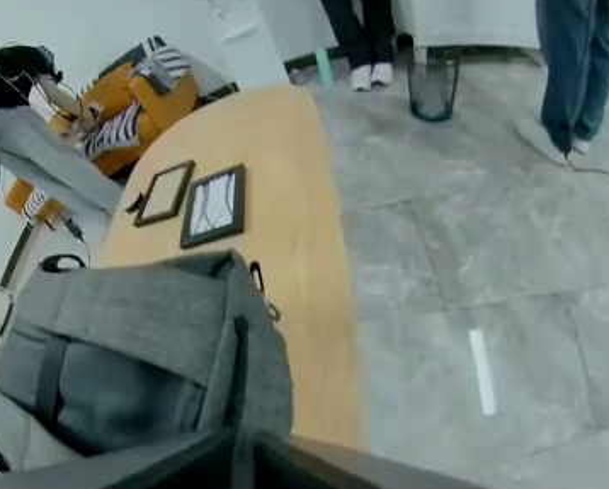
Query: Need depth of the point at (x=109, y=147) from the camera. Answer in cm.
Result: 120.6cm
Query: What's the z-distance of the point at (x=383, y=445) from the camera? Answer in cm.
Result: 49.0cm
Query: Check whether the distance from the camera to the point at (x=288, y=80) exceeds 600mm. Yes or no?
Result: yes
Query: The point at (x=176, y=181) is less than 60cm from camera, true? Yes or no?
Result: yes
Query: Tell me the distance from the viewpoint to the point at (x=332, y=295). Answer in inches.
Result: 10.9in
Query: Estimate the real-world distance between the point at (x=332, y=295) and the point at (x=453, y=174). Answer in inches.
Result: 33.2in
